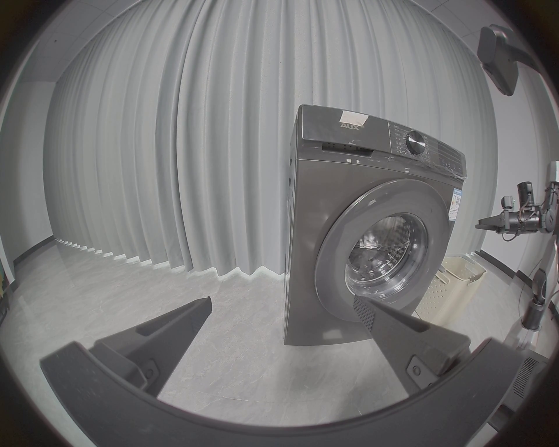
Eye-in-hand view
<question>20 cm: is pixel (330, 238) farther than that from the camera? Format: JSON</question>
<answer>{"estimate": true}</answer>
<question>what is the distance from camera to pixel (191, 289) minus the distance to pixel (380, 266)
Give it in centimeters. Format: JSON</question>
<answer>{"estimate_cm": 30.4}</answer>
<question>Guess how far pixel (244, 157) is from the lens. Give it in centimeters. Format: JSON</question>
<answer>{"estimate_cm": 76.9}</answer>
<question>distance from camera to pixel (274, 179) (centimeters)? Format: JSON</question>
<answer>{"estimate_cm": 82.2}</answer>
